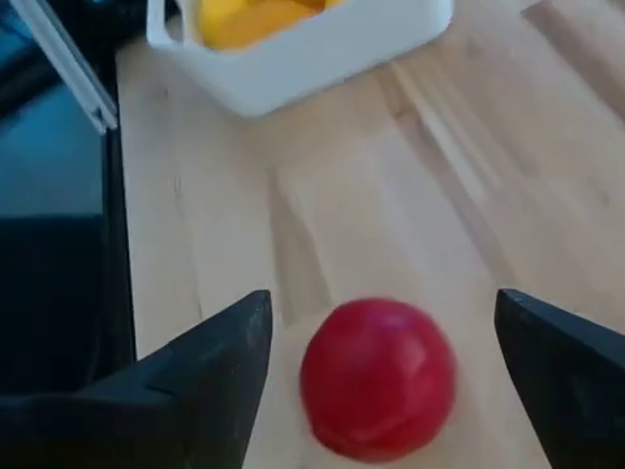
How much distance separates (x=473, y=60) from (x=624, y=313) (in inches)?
6.90

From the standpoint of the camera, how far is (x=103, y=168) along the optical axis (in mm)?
373

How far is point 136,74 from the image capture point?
1.381 ft

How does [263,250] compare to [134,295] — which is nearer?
[263,250]

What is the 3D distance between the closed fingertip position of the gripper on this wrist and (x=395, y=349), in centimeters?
5.5

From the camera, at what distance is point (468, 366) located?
19.2cm

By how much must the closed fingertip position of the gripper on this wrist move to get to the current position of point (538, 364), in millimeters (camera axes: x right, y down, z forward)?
(25, 7, -26)

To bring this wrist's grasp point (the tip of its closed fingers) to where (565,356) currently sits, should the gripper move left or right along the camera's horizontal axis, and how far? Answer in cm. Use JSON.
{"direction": "right", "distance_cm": 2.6}

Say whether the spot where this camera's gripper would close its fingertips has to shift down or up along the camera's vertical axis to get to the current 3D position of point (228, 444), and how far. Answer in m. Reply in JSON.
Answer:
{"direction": "down", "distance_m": 0.019}

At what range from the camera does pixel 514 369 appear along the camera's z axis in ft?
0.299

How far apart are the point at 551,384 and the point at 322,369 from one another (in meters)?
0.097

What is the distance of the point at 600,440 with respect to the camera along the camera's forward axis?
6.4cm

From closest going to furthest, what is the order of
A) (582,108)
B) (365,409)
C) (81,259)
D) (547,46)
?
(365,409) → (582,108) → (547,46) → (81,259)

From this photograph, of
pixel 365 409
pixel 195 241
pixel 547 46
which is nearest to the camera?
pixel 365 409

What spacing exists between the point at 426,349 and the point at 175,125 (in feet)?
0.950

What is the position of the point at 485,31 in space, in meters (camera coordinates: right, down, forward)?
(0.114, -0.133, 0.268)

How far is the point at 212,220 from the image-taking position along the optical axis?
0.298 m

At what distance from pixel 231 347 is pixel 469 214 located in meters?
0.178

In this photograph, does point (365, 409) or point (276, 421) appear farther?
point (276, 421)

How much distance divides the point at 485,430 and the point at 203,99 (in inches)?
12.43

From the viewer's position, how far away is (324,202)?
0.868 feet

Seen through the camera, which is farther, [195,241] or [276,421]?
[195,241]

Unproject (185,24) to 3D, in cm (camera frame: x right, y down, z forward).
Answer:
(-9.1, -15.1, 31.2)

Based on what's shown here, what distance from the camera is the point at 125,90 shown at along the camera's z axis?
1.364 feet

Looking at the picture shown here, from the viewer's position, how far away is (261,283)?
260mm

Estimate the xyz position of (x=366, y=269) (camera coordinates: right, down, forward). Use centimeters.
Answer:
(3.1, 1.9, 23.4)
